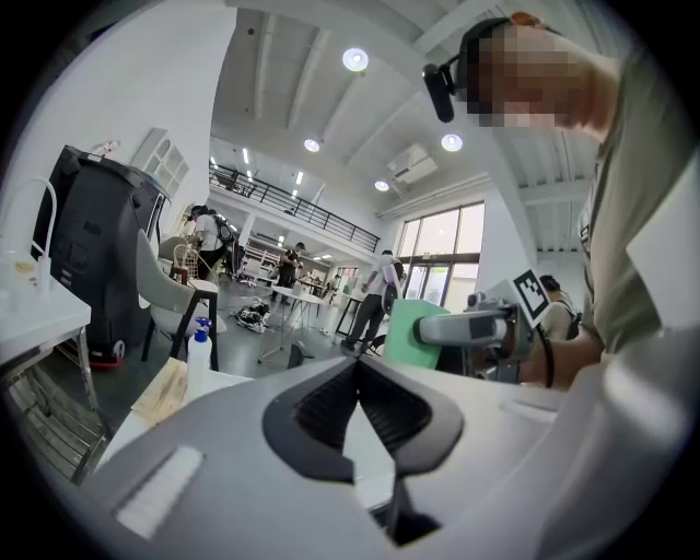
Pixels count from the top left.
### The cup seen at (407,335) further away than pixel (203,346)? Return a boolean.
False

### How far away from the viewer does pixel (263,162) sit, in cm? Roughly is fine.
Approximately 520 cm.

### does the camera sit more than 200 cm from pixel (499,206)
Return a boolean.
True

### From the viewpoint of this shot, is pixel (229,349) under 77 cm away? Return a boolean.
False

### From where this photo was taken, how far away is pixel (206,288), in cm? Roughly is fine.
Approximately 111 cm.

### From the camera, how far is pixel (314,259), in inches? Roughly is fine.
Approximately 256 in.

